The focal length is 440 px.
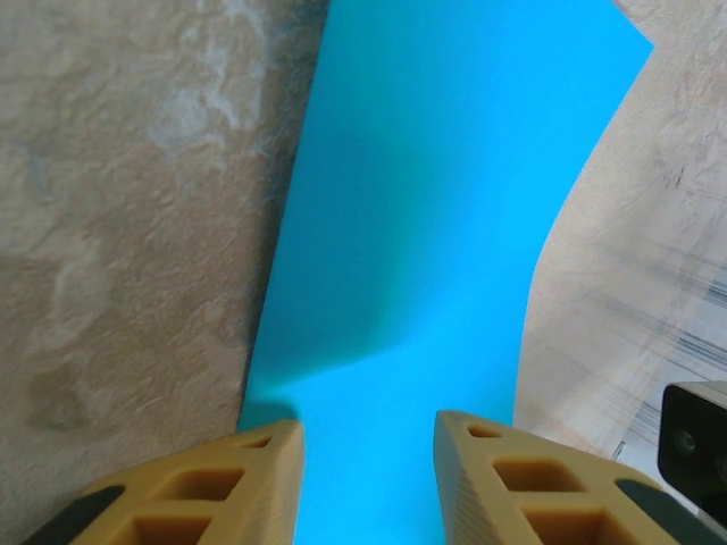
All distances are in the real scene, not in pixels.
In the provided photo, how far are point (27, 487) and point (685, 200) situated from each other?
0.295 meters

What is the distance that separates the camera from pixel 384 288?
0.300ft

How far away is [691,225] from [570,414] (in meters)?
0.144

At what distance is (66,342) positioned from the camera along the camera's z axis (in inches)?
2.12

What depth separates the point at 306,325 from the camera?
81mm

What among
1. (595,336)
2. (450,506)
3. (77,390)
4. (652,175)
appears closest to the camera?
(77,390)

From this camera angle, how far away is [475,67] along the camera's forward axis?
3.25 inches

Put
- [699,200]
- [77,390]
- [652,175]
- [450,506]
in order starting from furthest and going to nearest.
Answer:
[699,200] → [652,175] → [450,506] → [77,390]

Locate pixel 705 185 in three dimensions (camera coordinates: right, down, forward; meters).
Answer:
(0.204, -0.050, 0.258)

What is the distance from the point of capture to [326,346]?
0.285 ft

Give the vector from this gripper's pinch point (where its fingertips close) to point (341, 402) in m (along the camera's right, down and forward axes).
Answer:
(-0.005, -0.005, 0.005)

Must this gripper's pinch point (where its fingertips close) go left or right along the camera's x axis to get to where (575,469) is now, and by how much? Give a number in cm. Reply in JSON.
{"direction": "right", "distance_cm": 3.2}

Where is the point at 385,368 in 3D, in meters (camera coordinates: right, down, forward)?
(0.006, 0.023, 0.105)

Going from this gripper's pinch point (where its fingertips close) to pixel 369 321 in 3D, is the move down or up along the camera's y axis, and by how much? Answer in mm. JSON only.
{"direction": "up", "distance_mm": 23}

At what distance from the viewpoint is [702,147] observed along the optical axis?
0.215m

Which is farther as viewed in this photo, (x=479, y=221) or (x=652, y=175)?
(x=652, y=175)

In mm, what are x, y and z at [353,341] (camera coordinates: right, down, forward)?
(-1, 15, 92)

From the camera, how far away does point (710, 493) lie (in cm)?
16.1

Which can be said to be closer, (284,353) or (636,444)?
(284,353)

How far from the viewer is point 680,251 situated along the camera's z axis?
0.296 m

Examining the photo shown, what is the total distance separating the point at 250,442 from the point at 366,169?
0.052 m

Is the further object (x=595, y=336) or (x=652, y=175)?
(x=595, y=336)

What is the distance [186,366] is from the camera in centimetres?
6.7

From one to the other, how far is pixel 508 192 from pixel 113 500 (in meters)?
0.099

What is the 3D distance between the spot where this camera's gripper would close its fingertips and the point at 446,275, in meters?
0.040

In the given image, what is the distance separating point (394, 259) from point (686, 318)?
540 millimetres

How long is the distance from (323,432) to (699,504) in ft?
0.522
